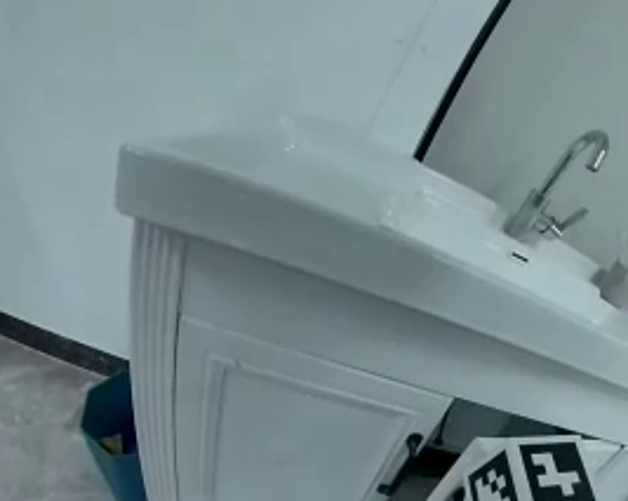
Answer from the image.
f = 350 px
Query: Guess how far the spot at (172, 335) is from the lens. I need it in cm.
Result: About 35.2 centimetres.
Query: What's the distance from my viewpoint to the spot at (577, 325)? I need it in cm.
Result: Somewhere near 25.3 centimetres.
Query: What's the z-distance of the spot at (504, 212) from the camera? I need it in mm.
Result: Estimated at 695 millimetres.
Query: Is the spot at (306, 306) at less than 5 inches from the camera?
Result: no
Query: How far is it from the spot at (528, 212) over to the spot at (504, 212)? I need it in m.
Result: Just about 0.060 metres.
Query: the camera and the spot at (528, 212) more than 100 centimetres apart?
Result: no
